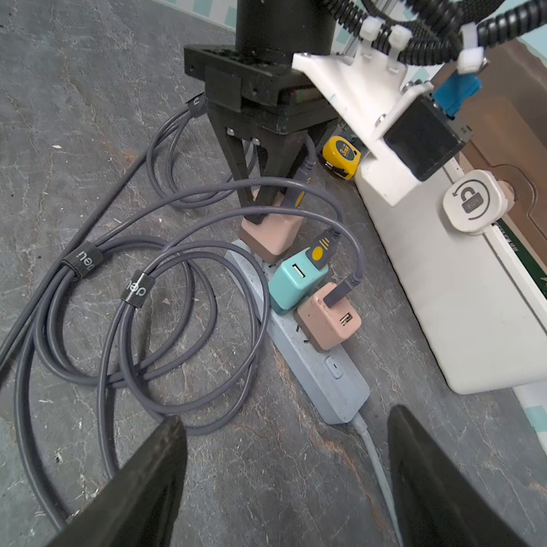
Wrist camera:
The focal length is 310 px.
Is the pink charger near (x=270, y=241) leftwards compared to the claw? Yes
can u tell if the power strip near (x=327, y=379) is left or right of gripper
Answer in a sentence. To grasp the power strip near (x=327, y=379), the jaws have to slide right.
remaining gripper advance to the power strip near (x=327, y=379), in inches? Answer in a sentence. Counting only the direction the gripper points, the power strip near (x=327, y=379) is ahead of the jaw tips by 5.1 inches.
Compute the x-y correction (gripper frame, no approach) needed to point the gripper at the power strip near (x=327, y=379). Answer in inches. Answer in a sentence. It's 1.5 inches right and 4.2 inches down in the gripper's frame.
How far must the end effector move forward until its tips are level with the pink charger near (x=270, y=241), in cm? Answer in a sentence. The fingertips would draw level with the pink charger near (x=270, y=241) after a forward move of 16.3 centimetres.
